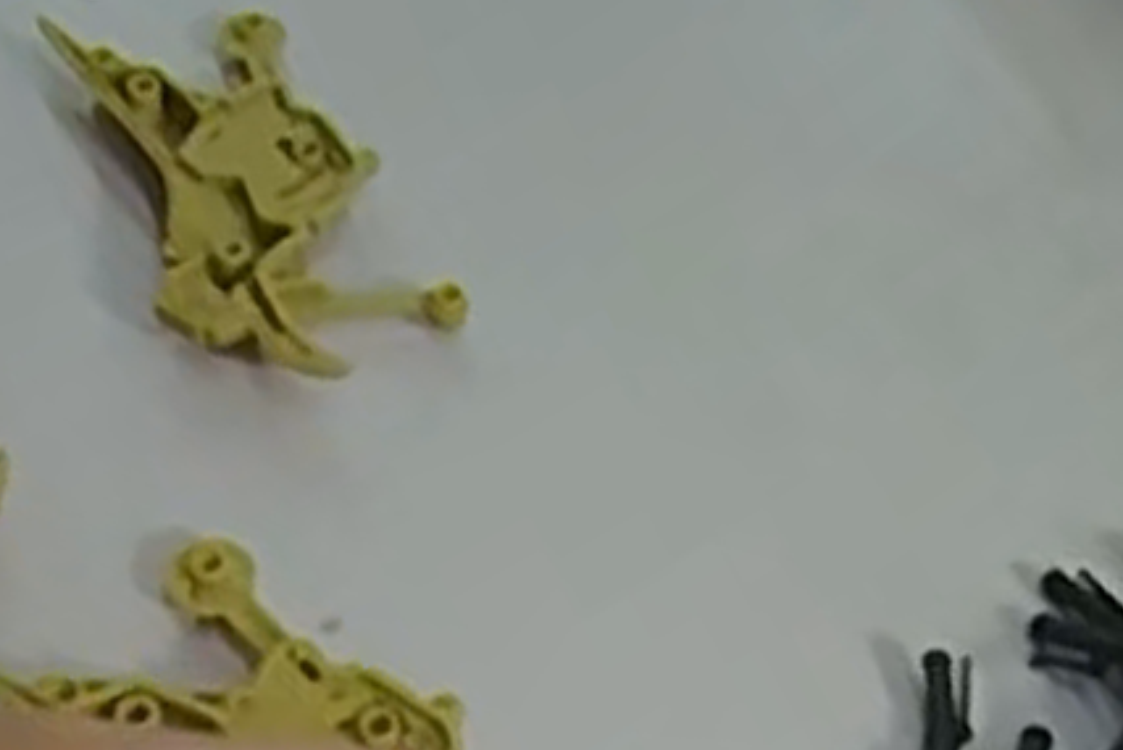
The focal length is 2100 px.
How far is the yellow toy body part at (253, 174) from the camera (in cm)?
39.9
